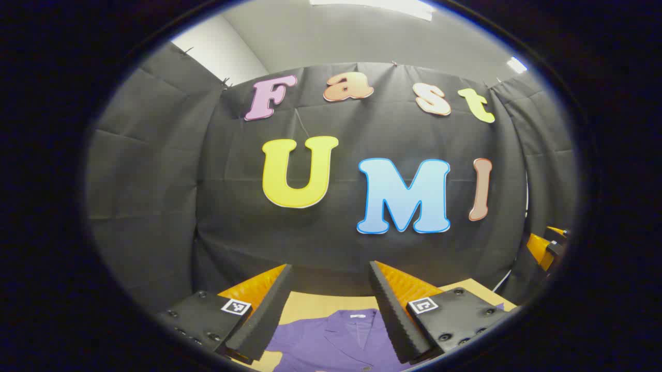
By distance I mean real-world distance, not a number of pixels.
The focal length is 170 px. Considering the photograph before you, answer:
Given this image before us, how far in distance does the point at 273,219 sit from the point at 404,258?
0.588m

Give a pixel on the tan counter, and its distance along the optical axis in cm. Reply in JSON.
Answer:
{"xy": [315, 304], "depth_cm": 54.6}

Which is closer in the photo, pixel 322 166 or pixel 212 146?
pixel 322 166

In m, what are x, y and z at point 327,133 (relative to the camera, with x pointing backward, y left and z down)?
(-0.740, 0.017, -0.306)

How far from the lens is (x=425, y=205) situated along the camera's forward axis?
21.26 inches

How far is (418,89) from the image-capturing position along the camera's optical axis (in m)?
0.659

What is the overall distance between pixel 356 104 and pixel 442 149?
0.490 meters

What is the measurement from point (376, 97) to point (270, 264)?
1.090 meters

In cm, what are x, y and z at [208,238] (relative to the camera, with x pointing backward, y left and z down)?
(-76.8, 74.9, 34.0)

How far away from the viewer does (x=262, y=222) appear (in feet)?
2.382

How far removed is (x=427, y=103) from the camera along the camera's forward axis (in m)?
0.649

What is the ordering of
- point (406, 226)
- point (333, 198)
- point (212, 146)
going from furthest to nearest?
point (212, 146)
point (333, 198)
point (406, 226)

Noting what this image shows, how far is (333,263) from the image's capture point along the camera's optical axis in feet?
2.039

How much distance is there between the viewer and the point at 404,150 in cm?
65.2

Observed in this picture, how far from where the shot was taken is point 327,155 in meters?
0.719

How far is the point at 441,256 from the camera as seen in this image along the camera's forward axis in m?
0.490

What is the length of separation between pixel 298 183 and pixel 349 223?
30.6 cm

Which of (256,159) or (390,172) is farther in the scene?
(256,159)
